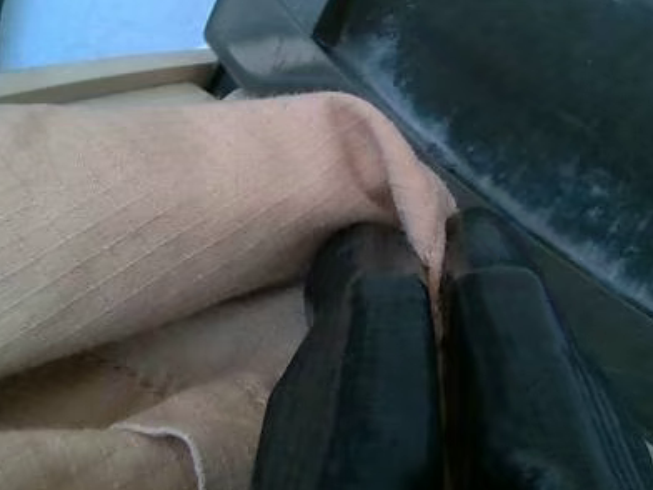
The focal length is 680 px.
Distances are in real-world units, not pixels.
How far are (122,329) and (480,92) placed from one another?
0.780ft

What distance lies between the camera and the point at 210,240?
8.7cm

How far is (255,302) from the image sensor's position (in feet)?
0.320

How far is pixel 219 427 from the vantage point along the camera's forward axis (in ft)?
0.273

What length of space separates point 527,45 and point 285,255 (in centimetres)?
22.6

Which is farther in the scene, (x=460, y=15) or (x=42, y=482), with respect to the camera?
(x=460, y=15)

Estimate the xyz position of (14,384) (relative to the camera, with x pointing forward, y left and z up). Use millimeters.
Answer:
(89, 39, -17)

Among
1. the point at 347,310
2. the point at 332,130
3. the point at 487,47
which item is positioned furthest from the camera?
the point at 487,47

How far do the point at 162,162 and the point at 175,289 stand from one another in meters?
0.016

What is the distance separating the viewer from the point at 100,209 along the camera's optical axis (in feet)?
0.277

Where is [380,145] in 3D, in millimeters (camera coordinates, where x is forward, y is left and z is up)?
(92, -8, 14)

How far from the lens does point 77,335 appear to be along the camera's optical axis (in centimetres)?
8.4

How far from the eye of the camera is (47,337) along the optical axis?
0.082 m

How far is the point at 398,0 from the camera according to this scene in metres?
0.297

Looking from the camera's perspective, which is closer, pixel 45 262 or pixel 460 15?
pixel 45 262

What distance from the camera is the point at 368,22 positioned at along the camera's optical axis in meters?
0.305

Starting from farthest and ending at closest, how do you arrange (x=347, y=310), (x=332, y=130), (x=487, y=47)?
(x=487, y=47) → (x=332, y=130) → (x=347, y=310)

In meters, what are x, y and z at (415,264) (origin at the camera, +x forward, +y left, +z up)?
(0.079, -0.011, -0.002)

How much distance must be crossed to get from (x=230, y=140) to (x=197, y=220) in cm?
1.2

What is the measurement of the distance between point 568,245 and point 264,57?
16.4cm

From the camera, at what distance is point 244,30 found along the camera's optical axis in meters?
0.318

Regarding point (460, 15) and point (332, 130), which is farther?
point (460, 15)

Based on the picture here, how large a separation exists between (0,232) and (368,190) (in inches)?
1.76
